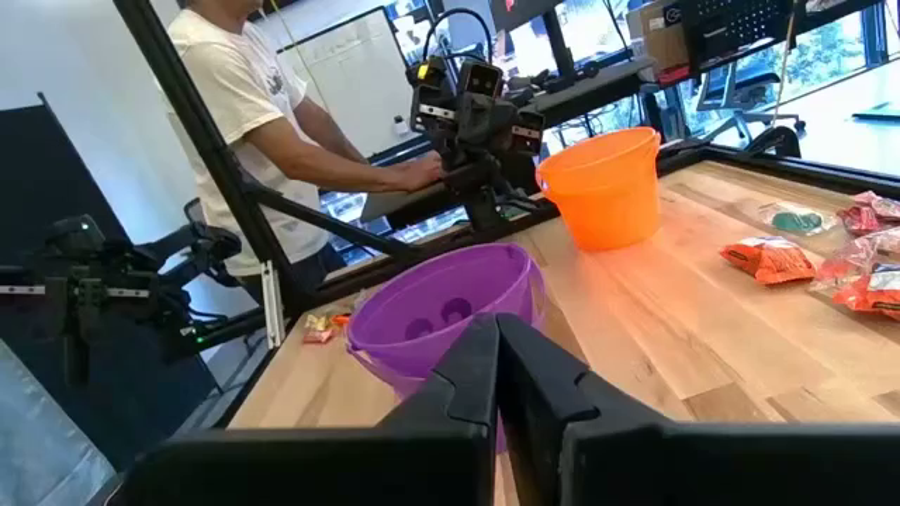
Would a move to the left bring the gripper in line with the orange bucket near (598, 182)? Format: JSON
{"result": false}
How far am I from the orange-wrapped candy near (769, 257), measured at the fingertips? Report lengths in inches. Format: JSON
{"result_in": 14.8}
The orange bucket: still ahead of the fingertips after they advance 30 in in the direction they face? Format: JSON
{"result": false}
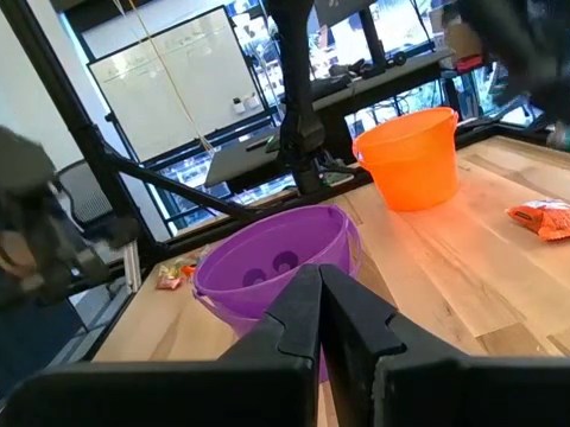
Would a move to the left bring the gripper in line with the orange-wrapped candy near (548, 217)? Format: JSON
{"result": false}
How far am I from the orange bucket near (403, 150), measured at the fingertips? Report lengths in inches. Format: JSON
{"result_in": 17.4}
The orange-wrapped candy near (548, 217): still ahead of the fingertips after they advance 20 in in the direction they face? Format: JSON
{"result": false}
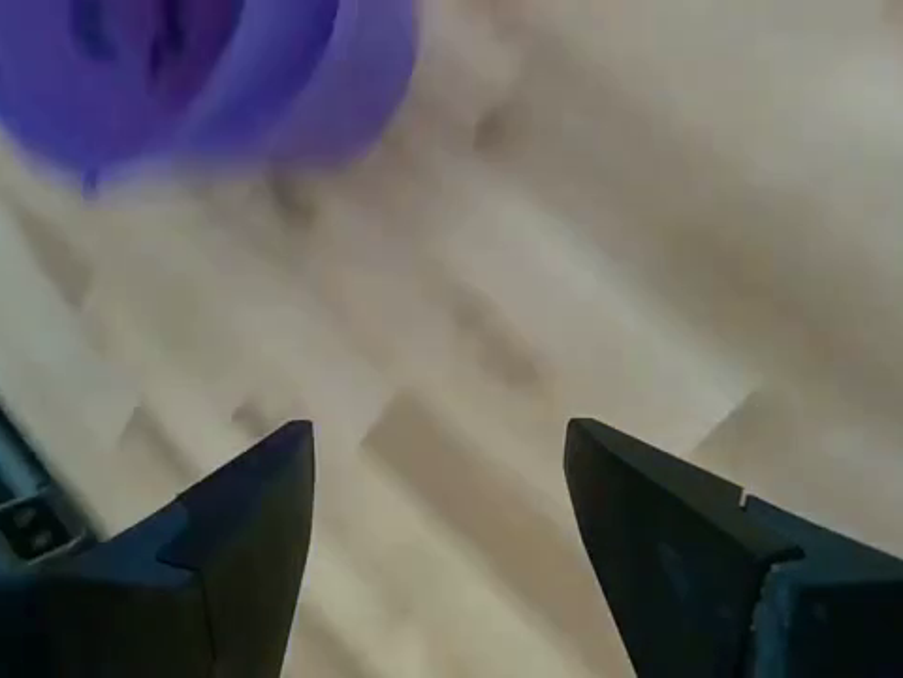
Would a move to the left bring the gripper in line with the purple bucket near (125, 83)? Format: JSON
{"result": true}
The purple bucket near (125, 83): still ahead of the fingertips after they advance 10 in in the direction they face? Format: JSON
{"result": false}
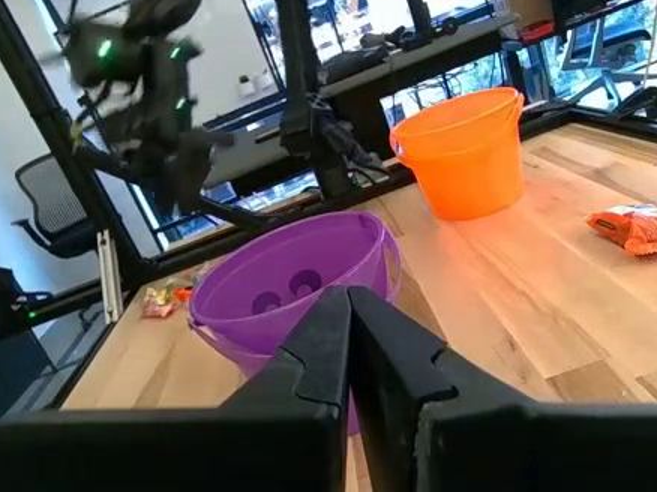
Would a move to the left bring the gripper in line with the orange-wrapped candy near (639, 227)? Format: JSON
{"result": false}
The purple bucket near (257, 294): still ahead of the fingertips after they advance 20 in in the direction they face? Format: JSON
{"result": false}
